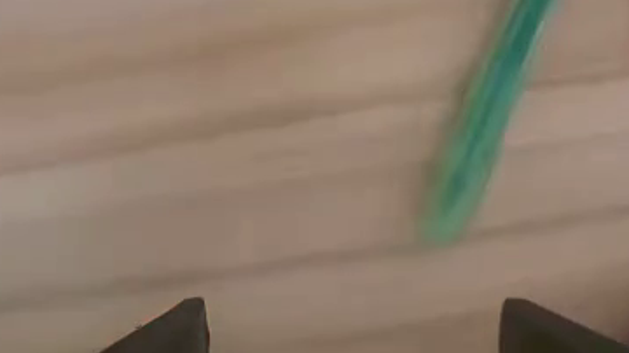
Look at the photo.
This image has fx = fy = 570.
quick q: the green marker located at (502,76) under 26 cm from the cam? Yes or no?
Yes.
Check whether the distance from the camera to the spot at pixel (203,341) exceeds 5 cm. Yes or no?
Yes.
How far are the green marker located at (502,76) and the spot at pixel (294,114) from each other? I need it in cm.
Measured point to point, the green marker located at (502,76) and the spot at pixel (294,114) are 5.5 cm apart.
Work out how far the spot at pixel (138,133) is from the camera's viewpoint. I need it in cm.
The image puts the spot at pixel (138,133) at a depth of 14.7 cm.
Judging from the image, how far is the spot at pixel (400,249) from the spot at pixel (49,114)? I need it in cm.
distance from the spot at pixel (400,249) to the spot at pixel (49,114) is roughly 10.0 cm
Depth reading at the spot at pixel (294,114)? I need it in cm.
The spot at pixel (294,114) has a depth from the camera of 15.0 cm.
Estimate how far from the lens the spot at pixel (456,25) is. I need it in cm.
The distance from the camera to the spot at pixel (456,25) comes out to 15.0 cm.
How far does the camera sit from the spot at pixel (400,249)? I need it in cm.
The distance from the camera to the spot at pixel (400,249) is 15.8 cm.
